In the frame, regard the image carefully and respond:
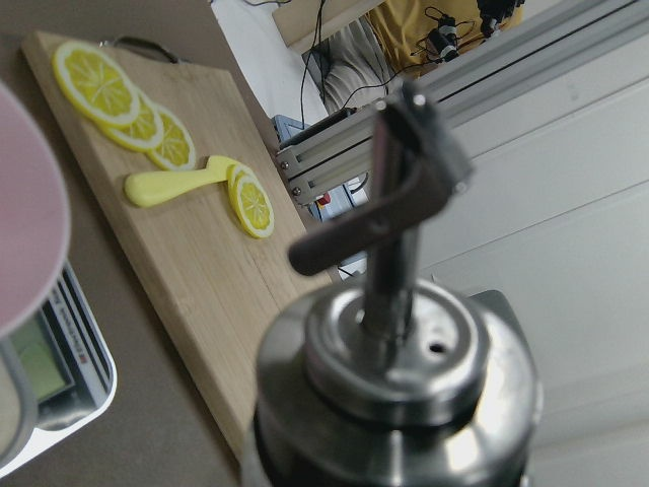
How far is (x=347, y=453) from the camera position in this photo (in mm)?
117

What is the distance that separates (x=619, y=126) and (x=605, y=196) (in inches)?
12.27

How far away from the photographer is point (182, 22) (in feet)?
1.578

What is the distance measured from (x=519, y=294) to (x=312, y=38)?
1733mm

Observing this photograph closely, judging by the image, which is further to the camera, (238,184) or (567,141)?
(567,141)

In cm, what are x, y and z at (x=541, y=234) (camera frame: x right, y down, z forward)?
(103.8, -3.5, 226.0)

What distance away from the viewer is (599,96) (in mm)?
2063

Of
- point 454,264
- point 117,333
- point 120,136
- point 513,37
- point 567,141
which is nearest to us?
point 117,333

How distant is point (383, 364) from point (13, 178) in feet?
0.350

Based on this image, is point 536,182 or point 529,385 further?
point 536,182

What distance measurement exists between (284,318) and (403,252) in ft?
0.172

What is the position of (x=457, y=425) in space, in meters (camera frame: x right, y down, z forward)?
(0.034, 0.047, 0.121)

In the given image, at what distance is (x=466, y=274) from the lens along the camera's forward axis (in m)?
2.402

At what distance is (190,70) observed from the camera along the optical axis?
42.6cm

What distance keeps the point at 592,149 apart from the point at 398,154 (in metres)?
2.364

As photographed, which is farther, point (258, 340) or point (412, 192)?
point (258, 340)

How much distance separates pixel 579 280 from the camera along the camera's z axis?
224.3cm

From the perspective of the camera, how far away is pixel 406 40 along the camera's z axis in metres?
1.503

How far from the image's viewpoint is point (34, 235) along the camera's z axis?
0.115 m

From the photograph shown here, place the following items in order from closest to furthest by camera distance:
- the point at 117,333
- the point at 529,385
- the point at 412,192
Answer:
the point at 412,192
the point at 529,385
the point at 117,333

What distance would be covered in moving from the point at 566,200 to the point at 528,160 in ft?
0.833

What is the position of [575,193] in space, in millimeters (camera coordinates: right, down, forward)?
(1161, -227, 2178)

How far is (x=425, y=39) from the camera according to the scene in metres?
1.446
